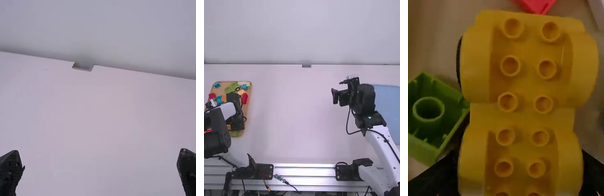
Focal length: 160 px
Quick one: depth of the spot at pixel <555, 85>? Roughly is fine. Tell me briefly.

Approximately 67 millimeters.

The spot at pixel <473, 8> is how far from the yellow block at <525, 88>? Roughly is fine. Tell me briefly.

Around 59 millimeters.

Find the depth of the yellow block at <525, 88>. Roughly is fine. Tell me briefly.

Roughly 67 millimeters.

